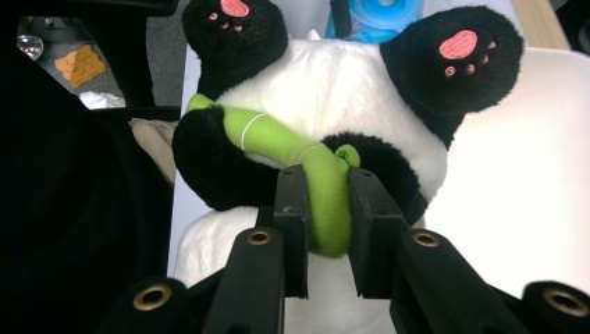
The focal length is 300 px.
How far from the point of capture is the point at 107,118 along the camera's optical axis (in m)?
0.453

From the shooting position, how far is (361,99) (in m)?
0.140

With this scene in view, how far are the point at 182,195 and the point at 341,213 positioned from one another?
0.930 ft

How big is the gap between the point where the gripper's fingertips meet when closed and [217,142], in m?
0.060

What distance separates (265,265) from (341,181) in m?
0.048

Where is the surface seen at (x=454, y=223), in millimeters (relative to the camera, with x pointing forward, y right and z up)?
(341, 182, -63)

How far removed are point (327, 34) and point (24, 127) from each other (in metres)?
0.352

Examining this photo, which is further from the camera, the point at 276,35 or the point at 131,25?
the point at 131,25

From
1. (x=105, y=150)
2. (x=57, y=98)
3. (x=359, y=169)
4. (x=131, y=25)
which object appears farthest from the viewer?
(x=131, y=25)

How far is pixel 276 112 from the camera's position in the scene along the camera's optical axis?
0.145 meters

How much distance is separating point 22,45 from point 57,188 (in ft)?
4.120

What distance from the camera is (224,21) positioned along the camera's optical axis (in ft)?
0.474

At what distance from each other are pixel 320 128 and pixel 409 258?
0.278ft

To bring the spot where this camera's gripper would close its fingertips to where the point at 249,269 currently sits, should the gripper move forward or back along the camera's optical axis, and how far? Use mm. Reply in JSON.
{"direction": "back", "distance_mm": 51}

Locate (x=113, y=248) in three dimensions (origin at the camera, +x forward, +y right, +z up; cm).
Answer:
(36.5, -22.0, -9.8)

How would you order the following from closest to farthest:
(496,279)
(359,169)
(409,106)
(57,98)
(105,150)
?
(359,169)
(409,106)
(496,279)
(57,98)
(105,150)

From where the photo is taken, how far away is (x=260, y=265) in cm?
6.2

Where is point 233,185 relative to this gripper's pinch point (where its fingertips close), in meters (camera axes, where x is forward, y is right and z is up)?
(0.039, -0.039, -0.001)

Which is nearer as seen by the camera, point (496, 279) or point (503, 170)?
point (496, 279)

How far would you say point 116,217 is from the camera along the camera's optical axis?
374 millimetres

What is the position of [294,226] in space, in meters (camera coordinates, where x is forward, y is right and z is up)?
(0.076, 0.000, -0.015)

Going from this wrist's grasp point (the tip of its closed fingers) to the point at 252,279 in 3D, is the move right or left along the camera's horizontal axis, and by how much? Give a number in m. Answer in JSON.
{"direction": "left", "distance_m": 0.017}

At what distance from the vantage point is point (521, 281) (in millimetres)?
322

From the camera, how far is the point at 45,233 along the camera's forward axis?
0.309 m

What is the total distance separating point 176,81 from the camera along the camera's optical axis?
3.897ft

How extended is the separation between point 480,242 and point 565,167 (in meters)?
0.160

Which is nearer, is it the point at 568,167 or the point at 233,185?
the point at 233,185
